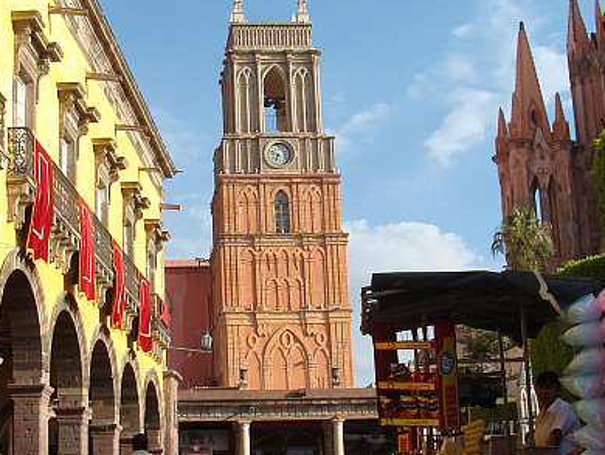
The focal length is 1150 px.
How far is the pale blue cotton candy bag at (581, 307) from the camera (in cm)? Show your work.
Opposite edges: (565, 317), (600, 307)
Real span ≈ 20.5 cm
Span in pixels = √((600 - 565)² + (317 - 307)²) = 36 px
Depth = focal length × real span / span in pixels = 1150 × 20.5 / 36 = 654.9 cm
